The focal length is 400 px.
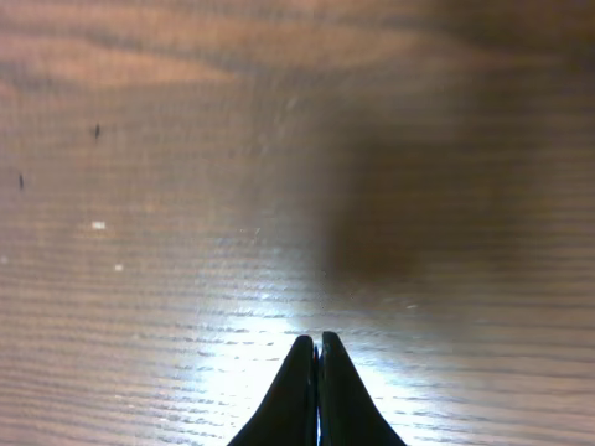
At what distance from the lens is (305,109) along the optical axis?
5.42 inches

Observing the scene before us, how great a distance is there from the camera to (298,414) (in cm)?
6.0

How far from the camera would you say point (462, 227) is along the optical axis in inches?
5.05

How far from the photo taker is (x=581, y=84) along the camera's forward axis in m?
0.12

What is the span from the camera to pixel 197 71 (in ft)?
0.48

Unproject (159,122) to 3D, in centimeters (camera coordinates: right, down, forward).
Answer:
(-5.0, -3.7, 14.8)

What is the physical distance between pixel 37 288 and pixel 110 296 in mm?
32

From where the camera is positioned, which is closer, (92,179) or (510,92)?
(510,92)

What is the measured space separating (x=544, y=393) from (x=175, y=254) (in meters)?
0.13

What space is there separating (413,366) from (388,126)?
8.0 cm

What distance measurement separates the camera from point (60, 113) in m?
0.16

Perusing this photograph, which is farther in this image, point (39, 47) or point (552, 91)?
point (39, 47)

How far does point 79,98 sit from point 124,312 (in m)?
0.08

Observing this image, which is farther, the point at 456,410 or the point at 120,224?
the point at 120,224

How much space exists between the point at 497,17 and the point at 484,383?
0.12 metres

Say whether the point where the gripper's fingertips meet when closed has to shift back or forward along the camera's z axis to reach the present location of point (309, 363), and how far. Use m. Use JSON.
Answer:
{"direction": "back", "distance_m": 0.018}

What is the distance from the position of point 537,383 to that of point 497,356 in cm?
1.4

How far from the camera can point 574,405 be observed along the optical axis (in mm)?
122

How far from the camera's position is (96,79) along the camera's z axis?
0.15 meters

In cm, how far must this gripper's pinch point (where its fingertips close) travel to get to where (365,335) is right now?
4.4

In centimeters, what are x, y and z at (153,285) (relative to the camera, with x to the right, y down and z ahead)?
(-5.3, 2.3, 14.9)

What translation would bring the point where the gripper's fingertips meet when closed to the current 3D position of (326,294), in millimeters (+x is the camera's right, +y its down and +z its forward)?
(7, -10, 42)

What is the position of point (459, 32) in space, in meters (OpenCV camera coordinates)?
(0.053, -0.062, 0.128)

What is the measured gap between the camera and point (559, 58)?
12.2cm

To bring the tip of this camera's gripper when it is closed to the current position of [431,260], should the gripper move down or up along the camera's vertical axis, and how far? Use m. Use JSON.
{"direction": "up", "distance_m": 0.022}
